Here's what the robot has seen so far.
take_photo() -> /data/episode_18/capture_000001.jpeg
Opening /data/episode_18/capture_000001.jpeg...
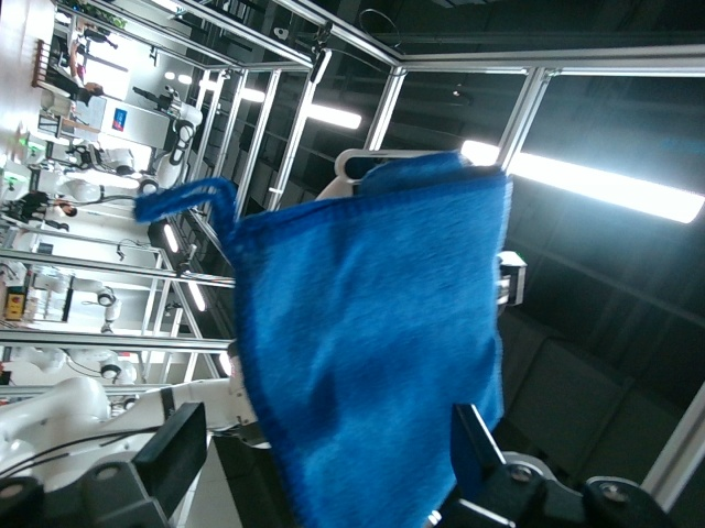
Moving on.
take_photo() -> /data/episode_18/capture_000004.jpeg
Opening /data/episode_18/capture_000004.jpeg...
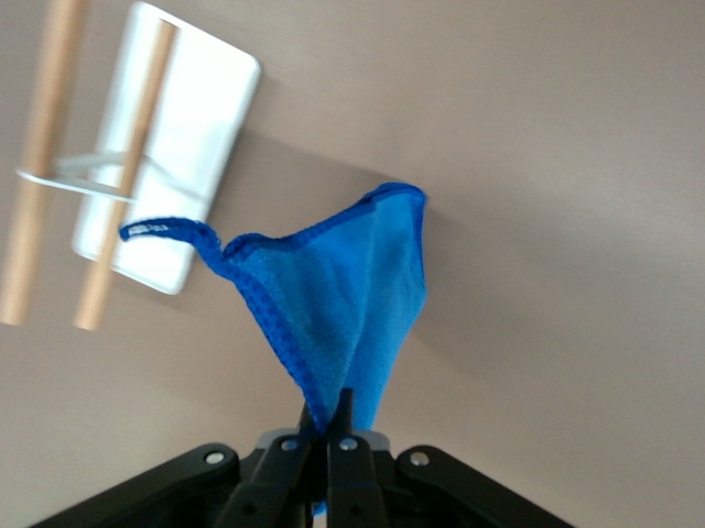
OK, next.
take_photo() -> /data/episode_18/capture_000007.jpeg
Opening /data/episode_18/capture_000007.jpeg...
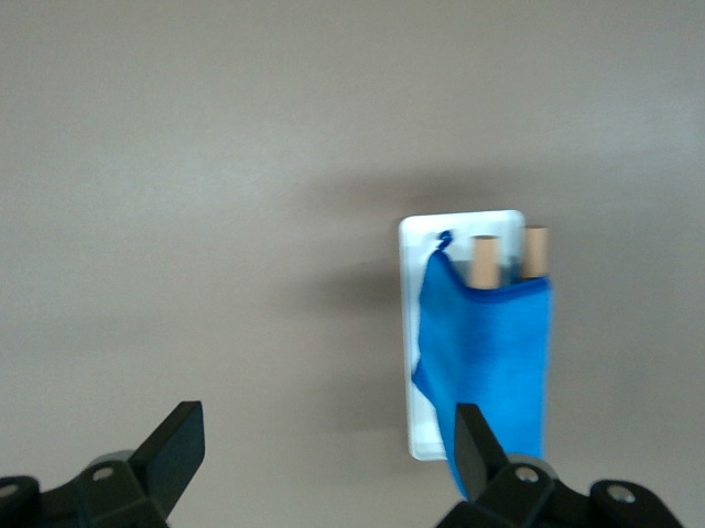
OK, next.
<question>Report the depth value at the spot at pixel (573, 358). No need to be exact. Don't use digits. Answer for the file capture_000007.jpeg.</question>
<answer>sixteen inches</answer>
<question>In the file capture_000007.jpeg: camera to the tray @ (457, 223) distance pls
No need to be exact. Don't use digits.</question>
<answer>fifteen inches</answer>
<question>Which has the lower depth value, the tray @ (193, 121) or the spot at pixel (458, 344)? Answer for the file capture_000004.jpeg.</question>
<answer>the tray @ (193, 121)</answer>
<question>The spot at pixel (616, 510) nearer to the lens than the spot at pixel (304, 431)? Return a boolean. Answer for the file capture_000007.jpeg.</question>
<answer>true</answer>
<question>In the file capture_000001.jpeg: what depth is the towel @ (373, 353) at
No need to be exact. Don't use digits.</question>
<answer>seven inches</answer>
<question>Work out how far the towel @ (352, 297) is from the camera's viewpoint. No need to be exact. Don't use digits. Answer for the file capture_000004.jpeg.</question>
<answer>eight inches</answer>
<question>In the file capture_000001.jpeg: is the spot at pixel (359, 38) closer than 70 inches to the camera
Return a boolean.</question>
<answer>true</answer>
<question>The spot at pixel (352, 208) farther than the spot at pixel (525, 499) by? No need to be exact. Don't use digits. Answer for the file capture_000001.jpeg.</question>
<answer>two inches</answer>
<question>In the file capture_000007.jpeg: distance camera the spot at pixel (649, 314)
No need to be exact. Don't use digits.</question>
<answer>sixteen inches</answer>
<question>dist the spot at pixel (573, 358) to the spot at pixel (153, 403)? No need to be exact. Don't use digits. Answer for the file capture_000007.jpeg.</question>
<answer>sixteen inches</answer>
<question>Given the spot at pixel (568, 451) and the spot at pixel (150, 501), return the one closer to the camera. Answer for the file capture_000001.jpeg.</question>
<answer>the spot at pixel (150, 501)</answer>
